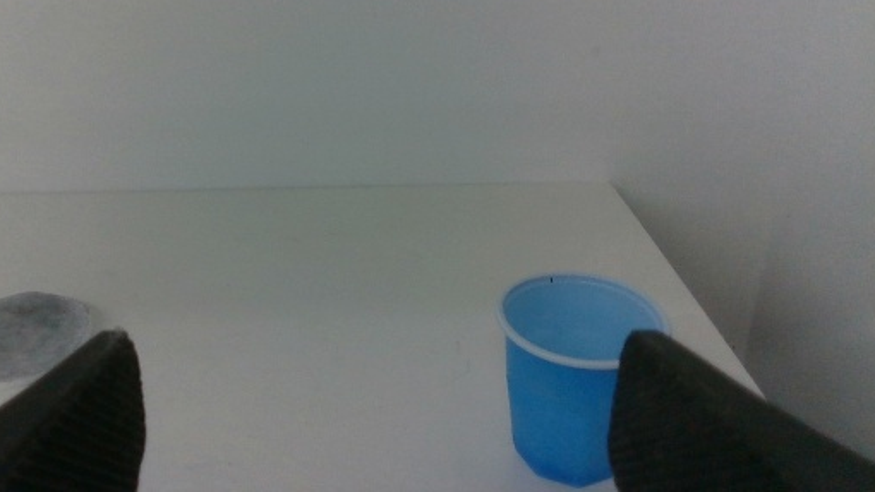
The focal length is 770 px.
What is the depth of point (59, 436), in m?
0.09
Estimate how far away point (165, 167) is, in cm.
64.9
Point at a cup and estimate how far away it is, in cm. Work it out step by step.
Location: (568, 314)
Opposite edges: (526, 460), (600, 278)
Apparent size = sqrt((600 - 526)^2 + (460 - 278)^2) = 196 px
Physical size ≈ 8.8 cm
Depth = focal length * physical size / apparent size = 770 * 8.8 / 196 = 34.6 cm
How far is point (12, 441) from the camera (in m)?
0.08
